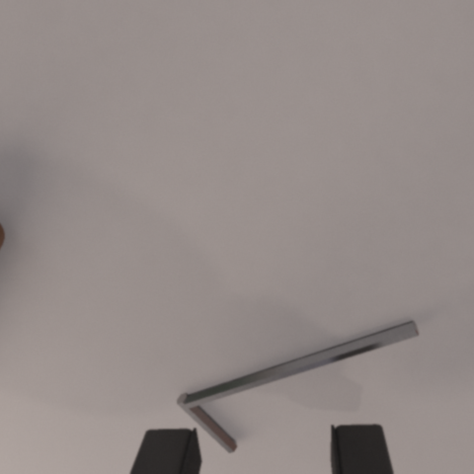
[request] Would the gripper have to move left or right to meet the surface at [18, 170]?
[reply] Left.
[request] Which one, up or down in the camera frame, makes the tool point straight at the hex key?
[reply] Up.
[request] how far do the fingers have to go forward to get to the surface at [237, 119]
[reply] Around 0.2 in.
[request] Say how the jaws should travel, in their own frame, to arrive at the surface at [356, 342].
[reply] Right 1.0 in / up 1.2 in / forward 0.3 in.
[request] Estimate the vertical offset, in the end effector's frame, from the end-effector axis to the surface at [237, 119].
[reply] Up 3.5 in.
